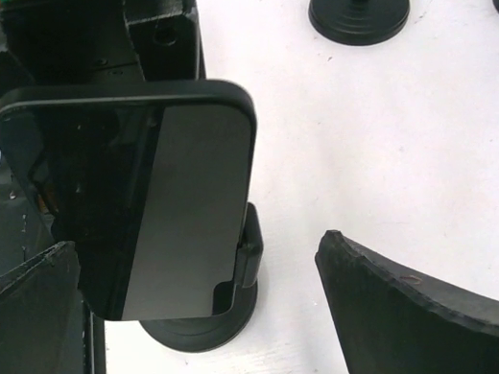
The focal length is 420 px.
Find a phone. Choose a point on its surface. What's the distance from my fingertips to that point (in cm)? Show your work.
Where the fingertips would meet: at (197, 244), depth ≈ 14.9 cm
Phone: at (128, 154), depth ≈ 11.5 cm
Ahead = object depth - fingertip depth = 11.5 - 14.9 = -3.4 cm
Right of the fingertips ≈ -1.9 cm
Down from the fingertips ≈ -2.9 cm
Total distance = sqrt(ahead^2 + right^2 + down^2) = sqrt((-3.4)^2 + (-1.9)^2 + (-2.9)^2) = 4.9 cm
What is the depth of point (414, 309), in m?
0.094
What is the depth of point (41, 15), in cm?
13.1
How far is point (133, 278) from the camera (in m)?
0.172
